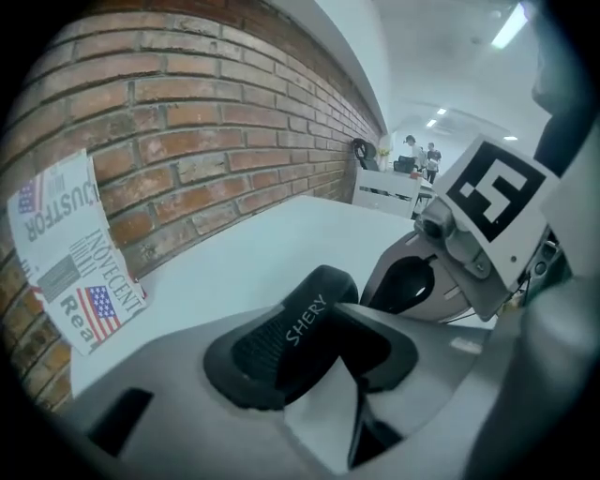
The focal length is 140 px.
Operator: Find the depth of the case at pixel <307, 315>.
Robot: 4.1 inches
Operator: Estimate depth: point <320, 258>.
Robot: 10.1 inches
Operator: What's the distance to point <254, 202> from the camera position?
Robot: 15.8 inches
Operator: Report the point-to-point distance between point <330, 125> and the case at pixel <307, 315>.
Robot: 33.0 inches
